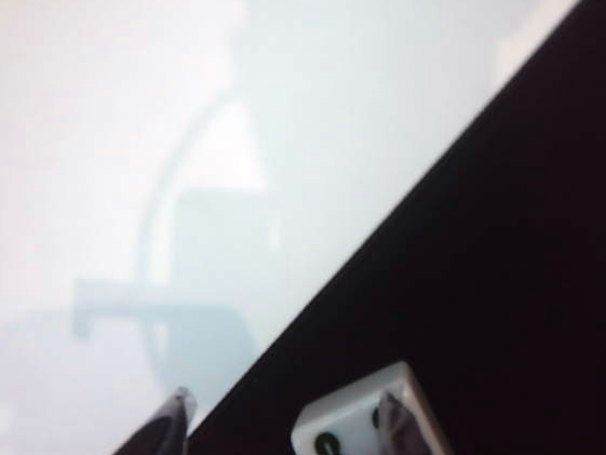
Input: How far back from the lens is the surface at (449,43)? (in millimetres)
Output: The camera is 133 millimetres from the surface at (449,43).
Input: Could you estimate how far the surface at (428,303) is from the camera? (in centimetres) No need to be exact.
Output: The surface at (428,303) sits about 13 centimetres away.
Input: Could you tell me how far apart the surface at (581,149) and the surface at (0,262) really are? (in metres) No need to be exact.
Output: Somewhere around 0.18 metres.
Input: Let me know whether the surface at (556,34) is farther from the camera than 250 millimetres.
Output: No.
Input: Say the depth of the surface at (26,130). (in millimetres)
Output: Approximately 161 millimetres.
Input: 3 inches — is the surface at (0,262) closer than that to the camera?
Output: No.
